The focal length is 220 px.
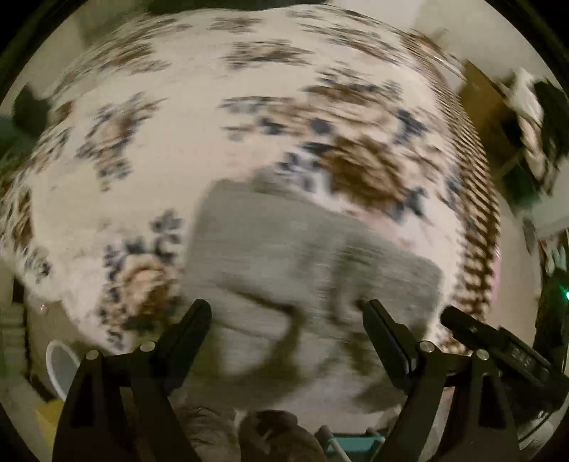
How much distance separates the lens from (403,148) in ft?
1.069

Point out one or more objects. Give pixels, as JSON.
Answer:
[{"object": "white cup", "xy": [59, 366]}]

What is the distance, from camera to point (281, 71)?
352mm

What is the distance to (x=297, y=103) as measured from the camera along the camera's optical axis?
0.320m

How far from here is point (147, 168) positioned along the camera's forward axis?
0.260 meters

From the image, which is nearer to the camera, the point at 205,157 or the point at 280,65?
the point at 205,157

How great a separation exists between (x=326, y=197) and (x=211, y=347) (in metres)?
0.238

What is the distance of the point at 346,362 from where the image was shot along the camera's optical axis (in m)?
0.234

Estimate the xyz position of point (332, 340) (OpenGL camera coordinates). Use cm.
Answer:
(5.8, -12.2, -24.0)

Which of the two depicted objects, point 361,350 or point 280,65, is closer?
point 361,350

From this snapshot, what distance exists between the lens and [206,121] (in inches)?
11.43

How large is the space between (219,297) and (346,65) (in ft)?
1.895

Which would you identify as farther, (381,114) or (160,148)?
(381,114)

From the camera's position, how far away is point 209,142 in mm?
281

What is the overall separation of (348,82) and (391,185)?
27.2cm

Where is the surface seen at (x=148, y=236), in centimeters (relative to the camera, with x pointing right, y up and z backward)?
(-17.6, 0.5, -24.1)

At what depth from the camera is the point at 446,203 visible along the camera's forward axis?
1.029 feet

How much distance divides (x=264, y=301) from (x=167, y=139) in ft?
0.920
